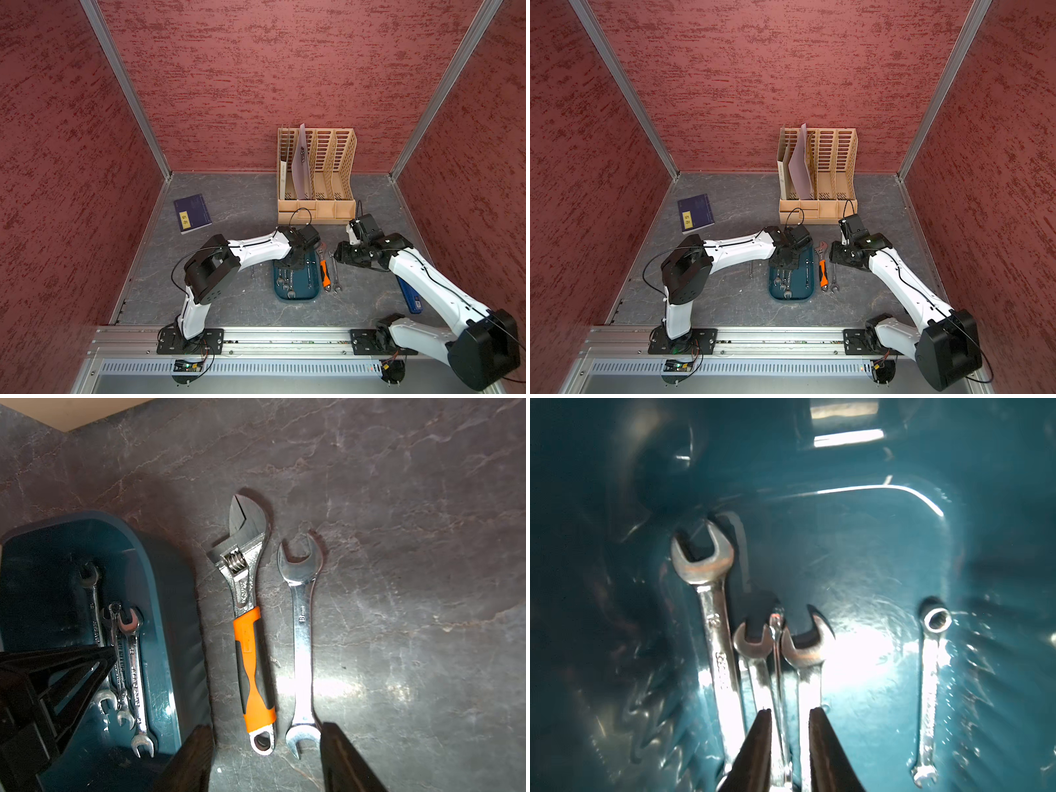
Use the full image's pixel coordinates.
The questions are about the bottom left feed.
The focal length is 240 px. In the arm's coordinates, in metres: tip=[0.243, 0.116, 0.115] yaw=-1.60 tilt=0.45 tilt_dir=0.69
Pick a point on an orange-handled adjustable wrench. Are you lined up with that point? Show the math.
Orange-handled adjustable wrench: at (250, 652)
Spot straight below the gripper: (303, 655)
Offset right in the picture ≈ -0.041 m
Offset up in the picture ≈ 0.001 m
Picture right, in the arm's axes = (cos(yaw), sin(yaw)) = (cos(-1.60), sin(-1.60)) = (-0.029, -1.000)
Picture up, in the arm's axes = (-sin(yaw), cos(yaw)) = (1.000, -0.029)
Move = offset right × picture right + offset up × picture up = -0.041 × (-0.029, -1.000) + 0.001 × (1.000, -0.029) = (0.002, 0.041) m
New position = tip + move = (0.243, 0.116) + (0.002, 0.041) = (0.245, 0.157) m
Distance to move = √(0.002² + 0.041²) = 0.041 m
Lined up (within 0.02 m)? 0.041 ≥ 0.02, so no
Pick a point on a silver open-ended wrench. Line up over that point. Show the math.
Silver open-ended wrench: at (302, 645)
Spot straight below the gripper: (303, 655)
Offset right in the picture ≈ 0.000 m
Offset up in the picture ≈ 0.008 m
Picture right, in the arm's axes = (cos(yaw), sin(yaw)) = (cos(-1.60), sin(-1.60)) = (-0.029, -1.000)
Picture up, in the arm's axes = (-sin(yaw), cos(yaw)) = (1.000, -0.029)
Move = offset right × picture right + offset up × picture up = 0.000 × (-0.029, -1.000) + 0.008 × (1.000, -0.029) = (0.008, 0.000) m
New position = tip + move = (0.243, 0.116) + (0.008, 0.000) = (0.251, 0.116) m
Distance to move = √(0.008² + 0.000²) = 0.008 m
Already lined up (within 0.02 m)? 0.008 < 0.02, so yes
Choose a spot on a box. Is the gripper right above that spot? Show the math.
Box: at (163, 601)
Spot straight below the gripper: (303, 655)
Offset right in the picture ≈ -0.083 m
Offset up in the picture ≈ 0.044 m
Picture right, in the arm's axes = (cos(yaw), sin(yaw)) = (cos(-1.60), sin(-1.60)) = (-0.029, -1.000)
Picture up, in the arm's axes = (-sin(yaw), cos(yaw)) = (1.000, -0.029)
Move = offset right × picture right + offset up × picture up = -0.083 × (-0.029, -1.000) + 0.044 × (1.000, -0.029) = (0.046, 0.082) m
New position = tip + move = (0.243, 0.116) + (0.046, 0.082) = (0.289, 0.198) m
Distance to move = √(0.046² + 0.082²) = 0.094 m
Lined up (within 0.02 m)? 0.094 ≥ 0.02, so no
